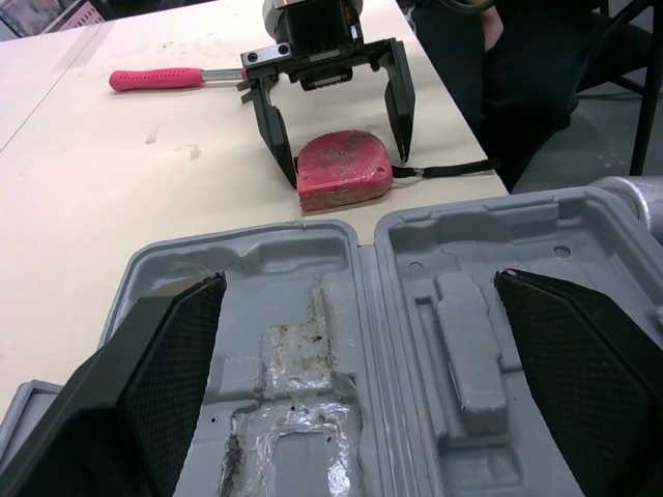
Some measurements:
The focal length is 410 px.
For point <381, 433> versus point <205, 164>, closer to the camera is point <381, 433>.
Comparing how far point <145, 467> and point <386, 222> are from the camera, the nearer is point <145, 467>.
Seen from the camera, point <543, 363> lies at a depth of 3 inches.
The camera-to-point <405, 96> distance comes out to 10 inches.
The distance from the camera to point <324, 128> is 13 inches.
